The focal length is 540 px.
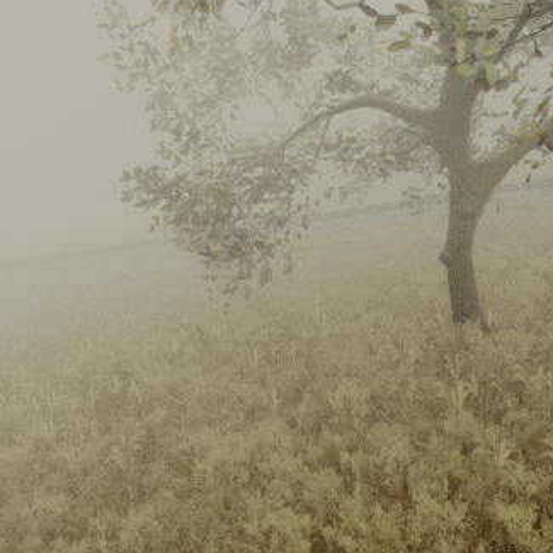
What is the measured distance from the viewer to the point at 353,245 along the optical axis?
18164mm

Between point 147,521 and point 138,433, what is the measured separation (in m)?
1.69

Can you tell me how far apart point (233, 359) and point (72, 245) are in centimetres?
3347

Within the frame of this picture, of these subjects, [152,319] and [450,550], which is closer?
[450,550]

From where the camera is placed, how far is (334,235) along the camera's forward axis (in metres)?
21.1

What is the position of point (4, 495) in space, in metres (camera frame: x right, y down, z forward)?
(-3.30, 2.64, 6.57)

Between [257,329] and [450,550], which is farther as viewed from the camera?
[257,329]

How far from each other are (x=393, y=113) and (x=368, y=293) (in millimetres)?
4058

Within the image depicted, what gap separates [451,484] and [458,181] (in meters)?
4.46

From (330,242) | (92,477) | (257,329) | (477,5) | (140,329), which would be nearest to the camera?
(477,5)

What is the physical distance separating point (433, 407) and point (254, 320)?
4.67m

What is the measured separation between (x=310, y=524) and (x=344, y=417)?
187 cm

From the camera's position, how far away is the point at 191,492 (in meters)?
6.24

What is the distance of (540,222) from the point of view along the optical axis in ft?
54.9

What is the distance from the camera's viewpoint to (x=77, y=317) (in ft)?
50.8

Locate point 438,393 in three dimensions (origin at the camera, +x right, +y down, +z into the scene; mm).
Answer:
(1860, 1346, 6428)

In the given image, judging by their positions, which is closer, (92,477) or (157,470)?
(92,477)

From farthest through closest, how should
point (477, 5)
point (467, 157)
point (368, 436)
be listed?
point (467, 157), point (368, 436), point (477, 5)

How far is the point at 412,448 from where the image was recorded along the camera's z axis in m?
5.91

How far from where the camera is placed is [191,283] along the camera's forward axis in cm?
1636

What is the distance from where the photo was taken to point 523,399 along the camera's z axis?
6.50m

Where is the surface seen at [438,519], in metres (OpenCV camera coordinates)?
(1.34, 2.03, 4.69)

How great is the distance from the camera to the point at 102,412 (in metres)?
8.50
